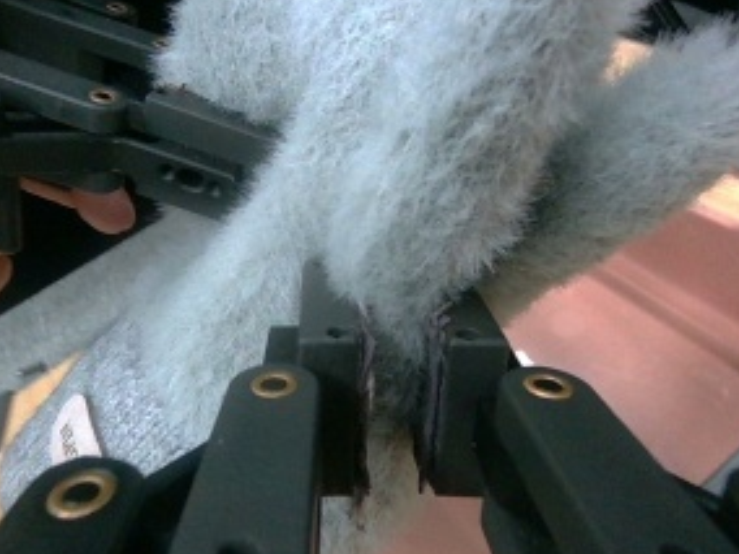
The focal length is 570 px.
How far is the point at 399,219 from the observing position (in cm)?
8.2

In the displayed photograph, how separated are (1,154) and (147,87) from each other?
5.1cm

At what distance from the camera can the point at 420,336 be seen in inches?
3.59

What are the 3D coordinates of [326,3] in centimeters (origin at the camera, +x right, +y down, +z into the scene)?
(-0.7, -4.5, 9.2)

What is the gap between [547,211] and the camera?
9.3 centimetres

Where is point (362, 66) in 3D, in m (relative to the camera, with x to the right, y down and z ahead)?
(-0.001, -0.033, 0.090)

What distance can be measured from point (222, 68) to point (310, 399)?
7.7 cm

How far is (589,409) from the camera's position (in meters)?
0.07

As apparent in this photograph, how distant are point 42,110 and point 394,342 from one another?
8.6cm

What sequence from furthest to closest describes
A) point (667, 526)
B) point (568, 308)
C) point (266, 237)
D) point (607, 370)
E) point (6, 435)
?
point (6, 435), point (568, 308), point (607, 370), point (266, 237), point (667, 526)

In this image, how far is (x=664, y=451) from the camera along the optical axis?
240 millimetres

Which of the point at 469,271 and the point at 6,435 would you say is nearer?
the point at 469,271

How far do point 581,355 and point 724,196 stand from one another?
0.09m

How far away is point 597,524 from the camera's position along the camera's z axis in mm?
50

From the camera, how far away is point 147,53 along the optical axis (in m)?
0.14

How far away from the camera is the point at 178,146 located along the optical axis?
0.347ft

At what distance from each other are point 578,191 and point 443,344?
1.32 inches

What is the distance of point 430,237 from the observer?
8.3 centimetres

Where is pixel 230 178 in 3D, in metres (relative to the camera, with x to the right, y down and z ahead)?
(-0.025, -0.018, 0.100)

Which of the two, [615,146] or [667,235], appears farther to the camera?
[667,235]

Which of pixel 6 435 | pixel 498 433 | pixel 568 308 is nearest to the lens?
pixel 498 433

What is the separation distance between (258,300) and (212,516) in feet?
0.19

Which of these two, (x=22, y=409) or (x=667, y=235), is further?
(x=22, y=409)
